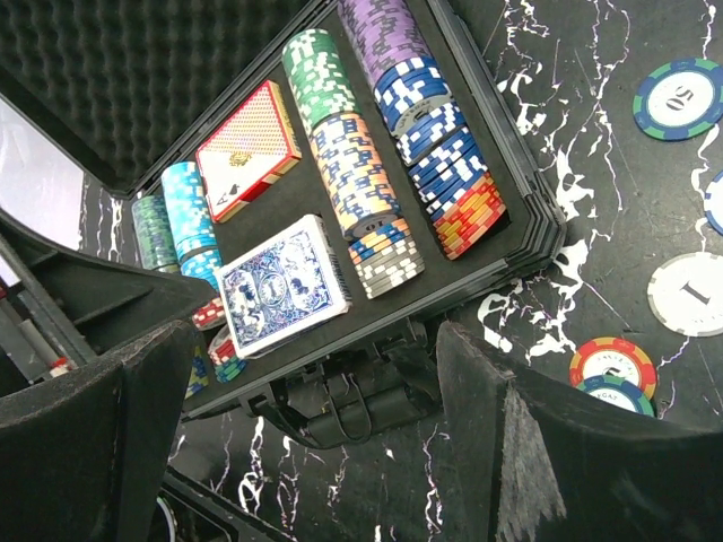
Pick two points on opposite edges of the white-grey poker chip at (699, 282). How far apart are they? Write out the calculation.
Actual size ≈ 3.9 cm
Opposite edges: (699, 252), (699, 335)
Apparent size = 335 - 252 = 83 px
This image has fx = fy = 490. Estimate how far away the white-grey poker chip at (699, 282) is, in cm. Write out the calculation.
Depth = focal length * actual size / apparent size = 490 * 3.9 / 83 = 23.0 cm
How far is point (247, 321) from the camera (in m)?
0.34
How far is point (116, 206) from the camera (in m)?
0.58
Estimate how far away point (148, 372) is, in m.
0.11
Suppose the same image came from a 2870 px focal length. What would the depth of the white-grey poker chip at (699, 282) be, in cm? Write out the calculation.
Depth = focal length * actual size / apparent size = 2870 * 3.9 / 83 = 134.9 cm
